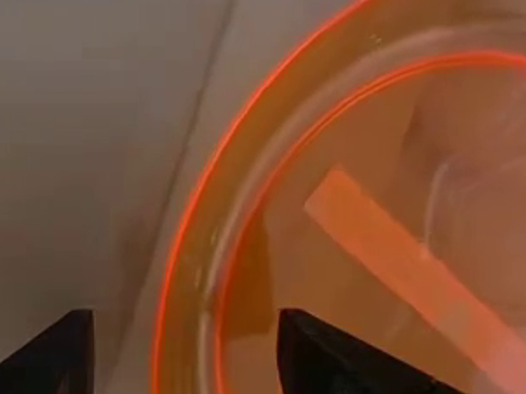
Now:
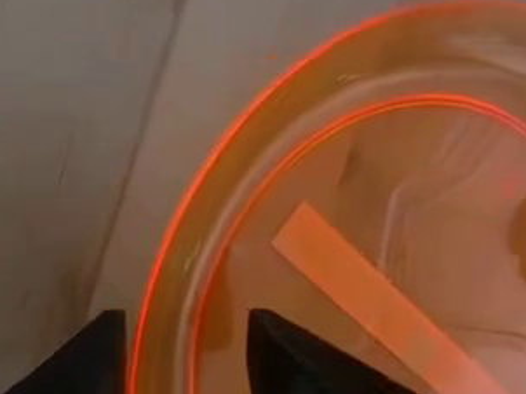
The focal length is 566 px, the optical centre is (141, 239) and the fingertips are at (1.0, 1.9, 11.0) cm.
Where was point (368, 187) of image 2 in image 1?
[427, 153]
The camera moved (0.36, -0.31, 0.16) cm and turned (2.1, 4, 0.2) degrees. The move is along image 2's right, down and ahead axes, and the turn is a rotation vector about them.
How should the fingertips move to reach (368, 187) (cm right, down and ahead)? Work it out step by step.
In image 1: (427, 153)
Lens distortion: small
Corrected for the turn = (427, 153) rotated by (-2.1, -4, -0.2) degrees = (378, 176)
Shift in y = 176 - 187 = -11 px
Pixels from centre = 176 - 239 = -63 px
Depth = (focal length * move down - pixels from centre * move ahead) / shift = (566 * (-0.31) - (-63) * 0.16) / (-11) = (-175.46 - (-10.08)) / (-11) = -165.38 / (-11) = 15.0 cm
Right of the camera = (x - centre x) * depth / focal length = (368 - 141) * 15.0 / 566 = 6.0 cm
Down from the camera = (y - centre y) * depth / focal length = (187 - 239) * 15.0 / 566 = -1.4 cm
From the fingertips = (right, down, depth) - fingertips = (6.0, -1.4, 15.0) - (1.0, 1.9, 11.0) = (5.0, -3.3, 4.0) cm
If I closed now, would that point be between the fingertips? no
